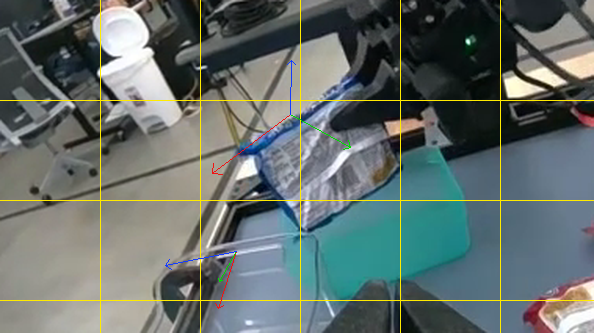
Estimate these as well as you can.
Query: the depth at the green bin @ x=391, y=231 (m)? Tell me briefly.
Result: Depth: 0.47 metres.
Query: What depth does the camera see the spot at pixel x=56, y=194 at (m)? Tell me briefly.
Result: About 3.96 metres from the camera.
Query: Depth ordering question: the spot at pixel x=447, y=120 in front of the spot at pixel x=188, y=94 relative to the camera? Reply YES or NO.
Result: YES
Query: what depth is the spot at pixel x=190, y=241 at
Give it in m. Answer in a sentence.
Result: The depth is 2.56 metres.
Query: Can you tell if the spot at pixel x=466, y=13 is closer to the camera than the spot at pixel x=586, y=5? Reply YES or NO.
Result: YES
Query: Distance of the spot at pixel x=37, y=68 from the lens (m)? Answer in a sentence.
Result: It's 3.75 metres away.
